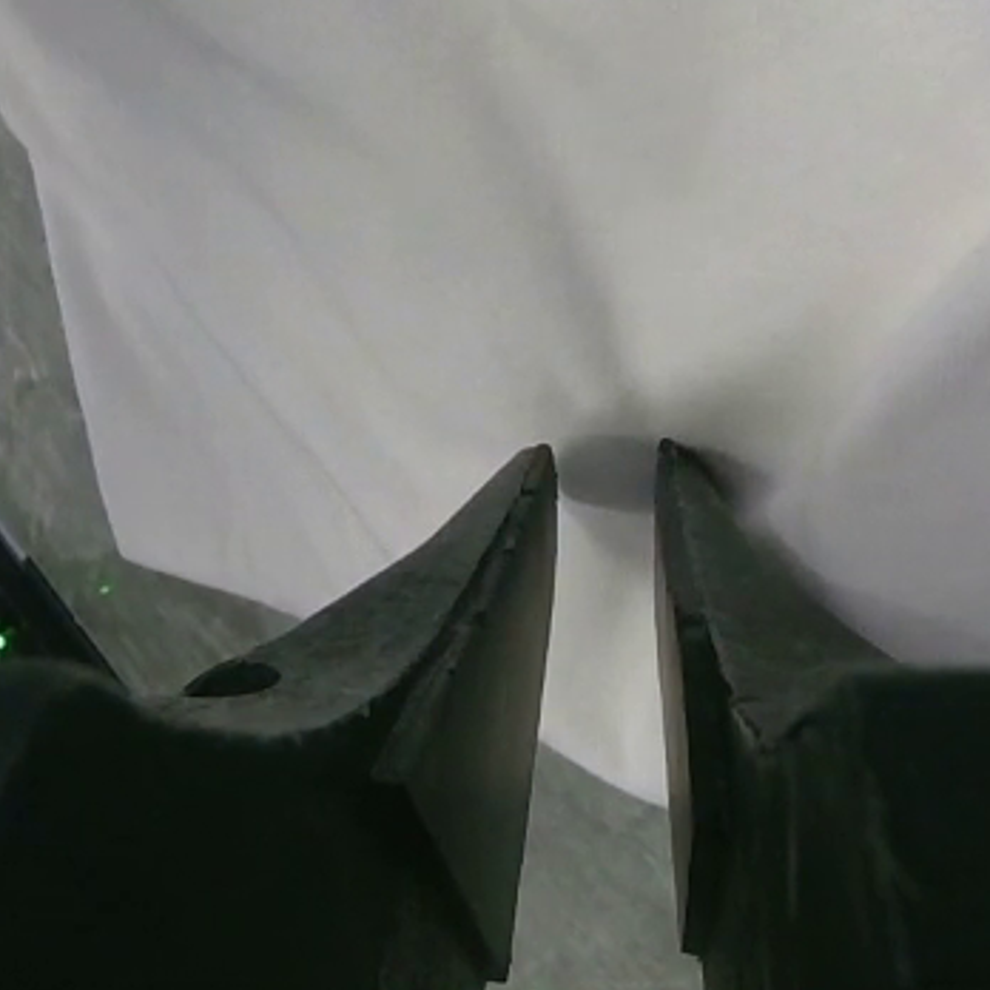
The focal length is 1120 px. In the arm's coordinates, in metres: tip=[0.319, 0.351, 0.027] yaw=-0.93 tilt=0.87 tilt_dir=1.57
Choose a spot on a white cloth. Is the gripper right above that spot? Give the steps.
White cloth: at (786, 66)
Going straight down, the gripper lands at: (635, 460)
Error right in the image ~ 0.023 m
Error up in the image ~ 0.056 m
Image right, in the arm's axes = (cos(yaw), sin(yaw)) = (cos(-0.93), sin(-0.93)) = (0.598, -0.802)
Image up, in the arm's axes = (-sin(yaw), cos(yaw)) = (0.802, 0.598)
Move = error right * image right + error up * image up = 0.023 * (0.598, -0.802) + 0.056 * (0.802, 0.598) = (0.059, 0.015) m
Target = tip + move = (0.319, 0.351) + (0.059, 0.015) = (0.378, 0.366) m
Length of the move = sqrt(0.059**2 + 0.015**2) = 0.061 m
Lined up (within 0.02 m)? 0.061 >= 0.02, so no
